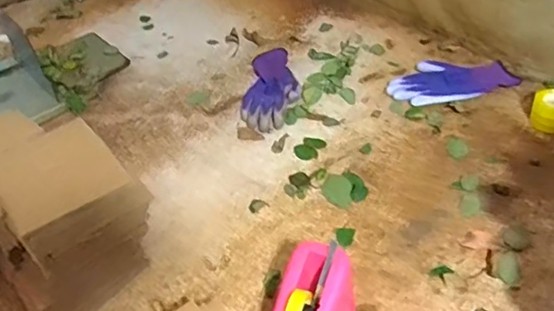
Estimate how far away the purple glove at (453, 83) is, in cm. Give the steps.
Endpoints: (387, 94), (517, 76)
Actual size ≈ 23.9 cm
Size in pixels = √((517 - 387)² + (94 - 76)²) = 131 px
Focal length ≈ 560 px
Distance from the camera = focal length × actual size / size in pixels = 560 × 23.9 / 131 = 102.2 cm
